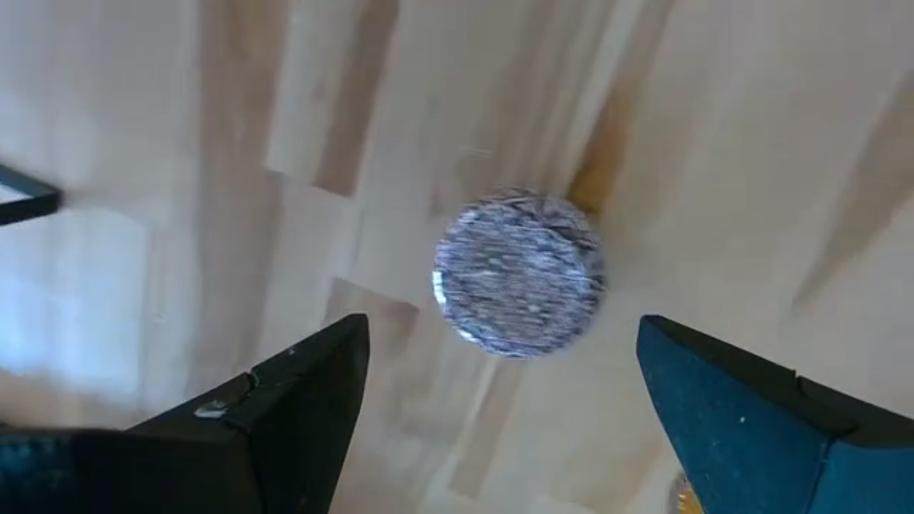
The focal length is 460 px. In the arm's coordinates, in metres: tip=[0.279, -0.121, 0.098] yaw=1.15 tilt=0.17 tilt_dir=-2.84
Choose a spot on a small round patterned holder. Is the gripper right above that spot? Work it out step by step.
Small round patterned holder: at (519, 271)
Going straight down, the gripper lands at: (508, 277)
Error right in the image ≈ 0.004 m
Error up in the image ≈ 0.003 m
Image right, in the arm's axes = (cos(yaw), sin(yaw)) = (cos(1.15), sin(1.15)) = (0.408, 0.913)
Image up, in the arm's axes = (-sin(yaw), cos(yaw)) = (-0.913, 0.408)
Move = error right × image right + error up × image up = 0.004 × (0.408, 0.913) + 0.003 × (-0.913, 0.408) = (-0.001, 0.005) m
Target = tip + move = (0.279, -0.121) + (-0.001, 0.005) = (0.278, -0.116) m
Distance to move = √((-0.001)² + 0.005²) = 0.005 m
Lined up (within 0.02 m)? 0.005 < 0.02, so yes
